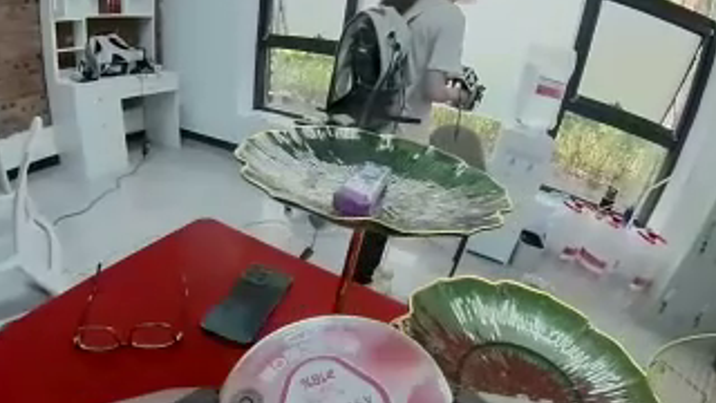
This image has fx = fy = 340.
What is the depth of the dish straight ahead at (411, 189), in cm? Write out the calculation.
Real size ≈ 16.6 cm
Edges: (236, 148), (508, 213)
Apparent size = √((508 - 236)² + (213 - 148)²) = 280 px
Distance from the camera = focal length × real size / apparent size = 340 × 16.6 / 280 = 20.2 cm
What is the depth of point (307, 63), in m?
2.95
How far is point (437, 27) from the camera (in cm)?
98.0
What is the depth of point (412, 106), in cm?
111.2
